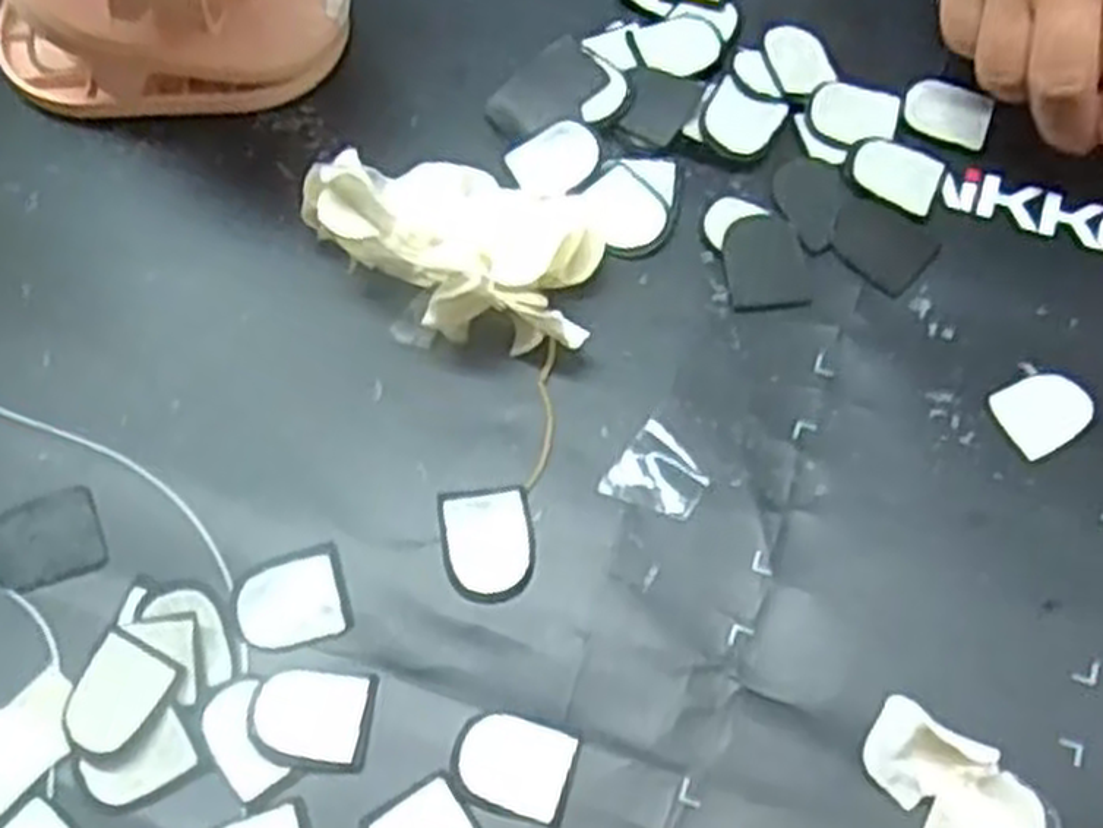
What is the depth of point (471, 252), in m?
0.345
